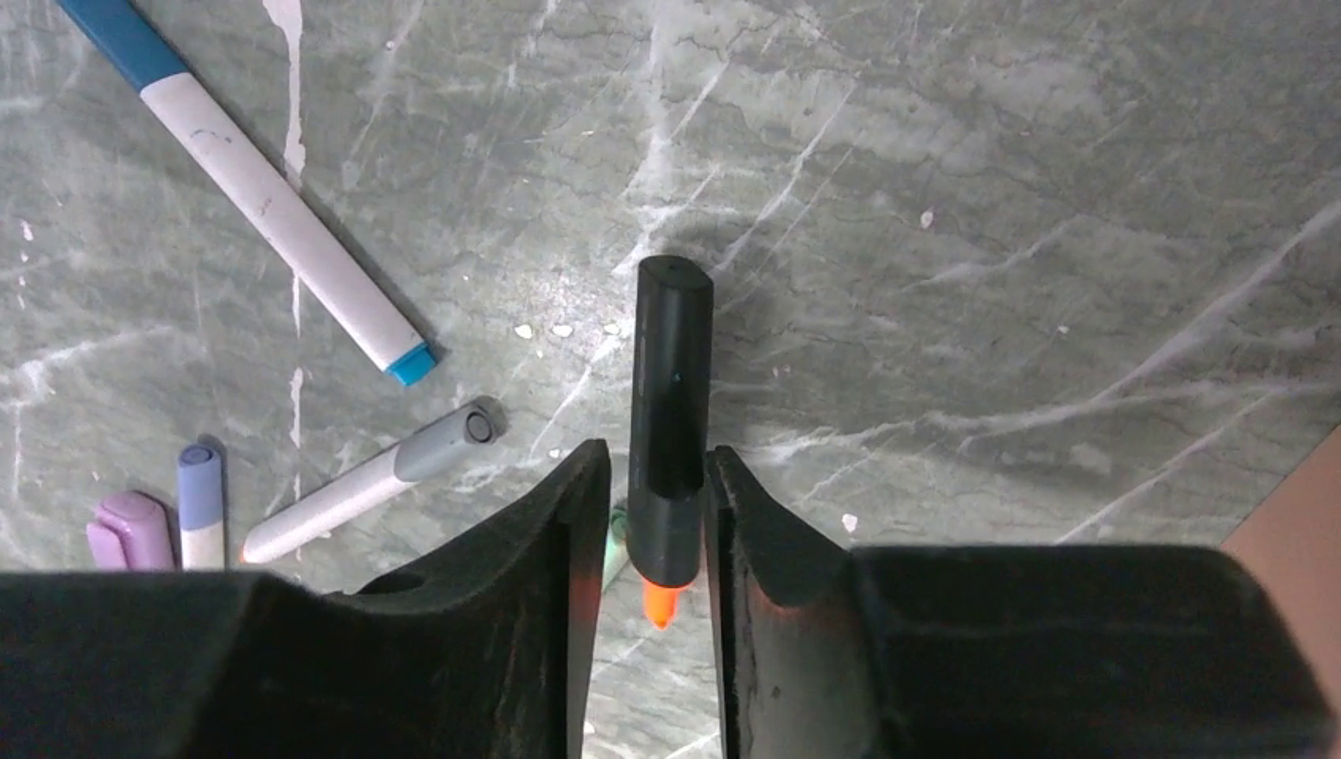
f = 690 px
Input: Width of the black marker at 671,380 please. Answer in m.
Output: ~0.016 m
Input: So how far away from us is the black marker at 671,380 in this picture (m)?
Output: ~0.139 m
